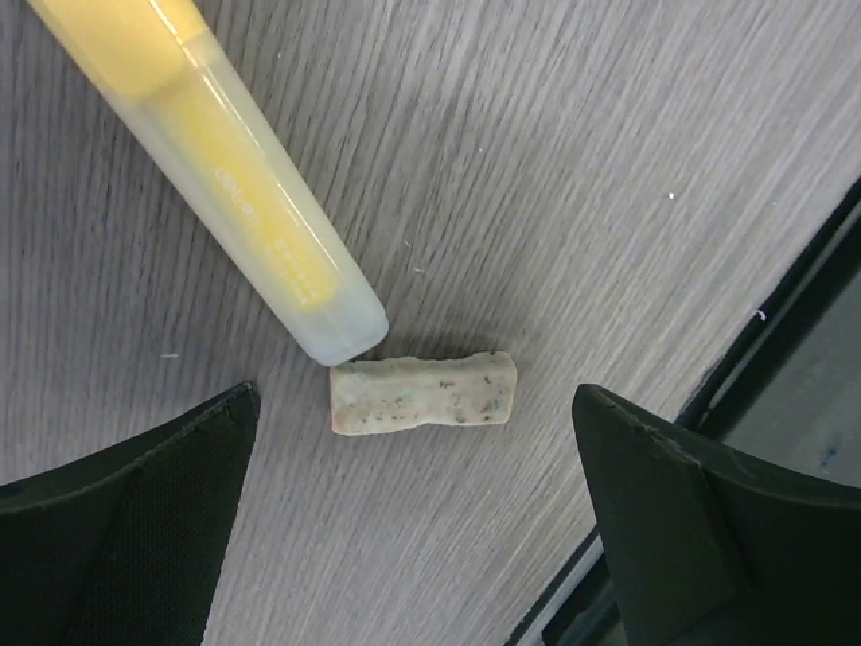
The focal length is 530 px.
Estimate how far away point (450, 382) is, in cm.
15.1
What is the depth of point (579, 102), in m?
0.128
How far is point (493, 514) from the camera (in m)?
0.205
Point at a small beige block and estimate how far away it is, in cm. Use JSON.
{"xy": [424, 393], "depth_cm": 15.0}
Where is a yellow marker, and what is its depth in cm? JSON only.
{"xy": [230, 162], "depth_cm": 10.5}
